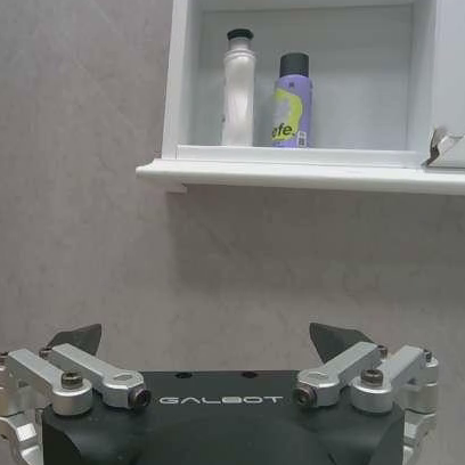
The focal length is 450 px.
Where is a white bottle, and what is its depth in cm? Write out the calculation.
Pixel: (238, 129)
Endpoints: (225, 86), (253, 87)
Apparent size = sqrt((253 - 225)^2 + (87 - 86)^2) = 28 px
True size: about 3.3 cm
Distance = focal length * true size / apparent size = 450 * 3.3 / 28 = 53.0 cm
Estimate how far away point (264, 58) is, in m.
0.583
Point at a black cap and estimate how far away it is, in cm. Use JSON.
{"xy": [293, 63], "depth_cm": 51.6}
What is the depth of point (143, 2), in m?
0.629
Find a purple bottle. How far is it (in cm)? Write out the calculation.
Pixel: (293, 87)
Endpoints: (274, 99), (311, 101)
Apparent size = sqrt((311 - 274)^2 + (101 - 99)^2) = 37 px
True size: about 4.1 cm
Distance = focal length * true size / apparent size = 450 * 4.1 / 37 = 49.9 cm
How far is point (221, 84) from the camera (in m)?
0.593
